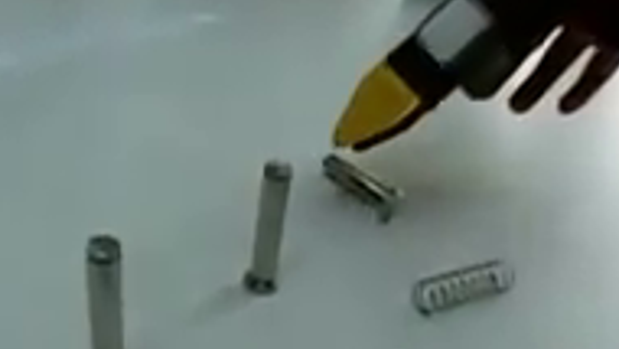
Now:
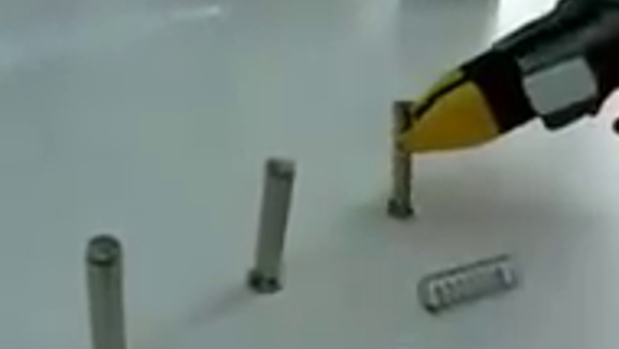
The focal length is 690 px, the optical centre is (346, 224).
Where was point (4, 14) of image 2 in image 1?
[5, 18]
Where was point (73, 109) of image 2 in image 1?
[72, 112]
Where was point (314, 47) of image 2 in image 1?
[312, 54]
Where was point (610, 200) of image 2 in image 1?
[601, 209]
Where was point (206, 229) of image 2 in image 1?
[203, 232]
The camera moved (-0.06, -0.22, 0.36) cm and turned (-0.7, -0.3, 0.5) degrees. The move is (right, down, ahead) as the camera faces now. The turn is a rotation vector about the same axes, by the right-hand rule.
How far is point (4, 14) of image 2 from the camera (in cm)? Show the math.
Match in image 1: (5, 18)
Lens distortion: too large to triangulate
Depth by eye ≈ 55.0 cm
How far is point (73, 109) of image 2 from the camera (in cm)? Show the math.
Match in image 1: (72, 112)
Lens distortion: too large to triangulate
Depth by eye ≈ 40.4 cm
